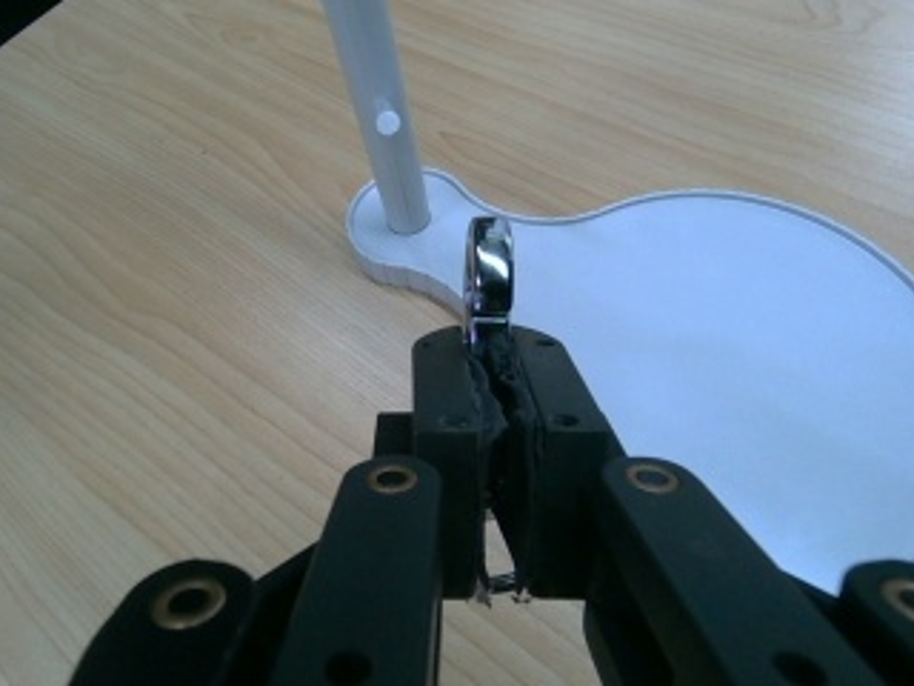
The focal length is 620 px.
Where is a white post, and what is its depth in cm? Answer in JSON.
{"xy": [395, 150], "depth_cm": 23.7}
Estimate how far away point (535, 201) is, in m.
0.295
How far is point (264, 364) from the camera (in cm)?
27.4
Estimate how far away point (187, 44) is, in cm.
39.1
